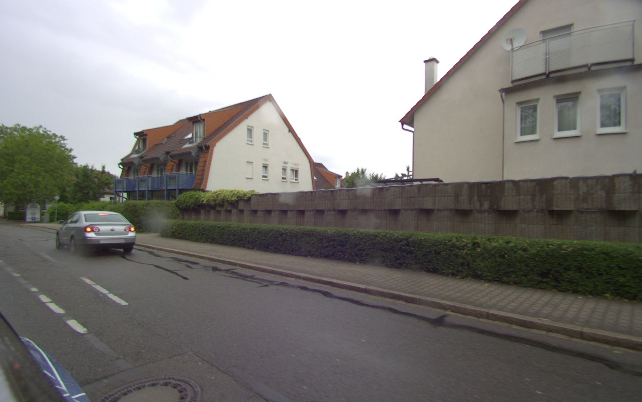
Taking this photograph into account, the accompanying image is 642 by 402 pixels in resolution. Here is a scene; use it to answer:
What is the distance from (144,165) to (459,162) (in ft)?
91.1

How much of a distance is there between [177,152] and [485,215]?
2418 cm

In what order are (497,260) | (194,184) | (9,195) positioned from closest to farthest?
(497,260), (194,184), (9,195)

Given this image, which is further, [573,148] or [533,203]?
[573,148]

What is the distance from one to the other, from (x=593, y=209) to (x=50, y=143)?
59820 millimetres

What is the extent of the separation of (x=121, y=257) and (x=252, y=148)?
18708mm

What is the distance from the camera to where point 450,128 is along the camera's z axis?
14.2m

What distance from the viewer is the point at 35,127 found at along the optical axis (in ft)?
176

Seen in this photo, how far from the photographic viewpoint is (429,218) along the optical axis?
863 cm

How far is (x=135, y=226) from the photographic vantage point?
33.8ft

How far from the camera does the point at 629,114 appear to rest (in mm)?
9934

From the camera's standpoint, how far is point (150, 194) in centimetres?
3075

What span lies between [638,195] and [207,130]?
83.8 ft

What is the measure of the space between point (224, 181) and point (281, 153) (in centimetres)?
683

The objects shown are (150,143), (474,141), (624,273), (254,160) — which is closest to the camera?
(624,273)

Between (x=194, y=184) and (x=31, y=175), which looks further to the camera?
(x=31, y=175)

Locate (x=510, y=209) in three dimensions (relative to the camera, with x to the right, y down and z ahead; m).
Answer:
(4.29, 0.21, 7.35)

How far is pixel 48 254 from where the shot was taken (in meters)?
11.0

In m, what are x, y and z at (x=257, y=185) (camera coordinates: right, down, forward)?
(-4.96, -1.22, 28.13)

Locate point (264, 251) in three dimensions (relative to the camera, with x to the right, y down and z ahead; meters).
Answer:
(-1.79, 1.72, 11.51)

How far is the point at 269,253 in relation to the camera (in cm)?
1108

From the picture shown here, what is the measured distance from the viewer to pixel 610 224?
241 inches
